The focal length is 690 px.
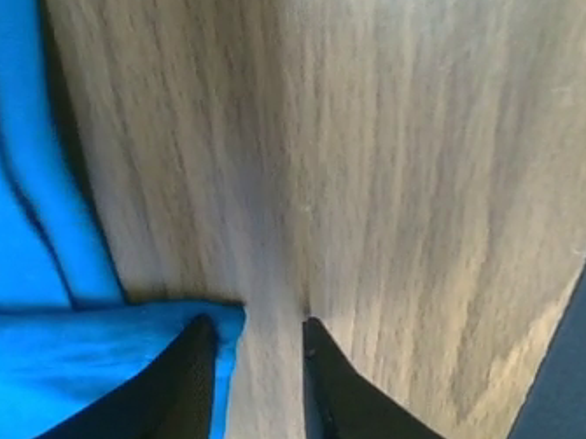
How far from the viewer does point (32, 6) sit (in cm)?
9.3

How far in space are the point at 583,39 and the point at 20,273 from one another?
4.18 inches

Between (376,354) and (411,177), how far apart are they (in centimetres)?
5.7

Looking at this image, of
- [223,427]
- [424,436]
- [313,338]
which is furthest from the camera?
[223,427]

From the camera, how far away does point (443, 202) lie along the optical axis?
0.435 feet

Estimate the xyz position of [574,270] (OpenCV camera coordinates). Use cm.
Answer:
(6.3, 1.1, 15.2)

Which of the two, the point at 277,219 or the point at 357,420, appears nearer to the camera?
the point at 357,420

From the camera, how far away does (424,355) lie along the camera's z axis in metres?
0.169

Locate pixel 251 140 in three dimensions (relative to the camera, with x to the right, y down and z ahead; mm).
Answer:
(-7, -13, 116)

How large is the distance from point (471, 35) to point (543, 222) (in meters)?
0.049

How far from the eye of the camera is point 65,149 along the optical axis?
11.3cm

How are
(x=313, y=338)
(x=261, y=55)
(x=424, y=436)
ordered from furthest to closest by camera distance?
(x=313, y=338) > (x=261, y=55) > (x=424, y=436)

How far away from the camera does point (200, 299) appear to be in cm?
14.3

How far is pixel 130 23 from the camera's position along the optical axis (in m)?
0.099

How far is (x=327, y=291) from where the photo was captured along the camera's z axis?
0.483 feet

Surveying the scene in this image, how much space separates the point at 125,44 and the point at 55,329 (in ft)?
0.206

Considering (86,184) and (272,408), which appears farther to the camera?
(272,408)

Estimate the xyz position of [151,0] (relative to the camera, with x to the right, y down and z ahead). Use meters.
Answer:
(-0.020, -0.031, 0.097)

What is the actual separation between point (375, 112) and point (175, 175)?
3.6 centimetres

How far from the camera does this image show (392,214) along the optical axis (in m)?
0.133

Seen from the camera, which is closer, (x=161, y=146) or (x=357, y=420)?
(x=357, y=420)

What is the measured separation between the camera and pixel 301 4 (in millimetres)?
101
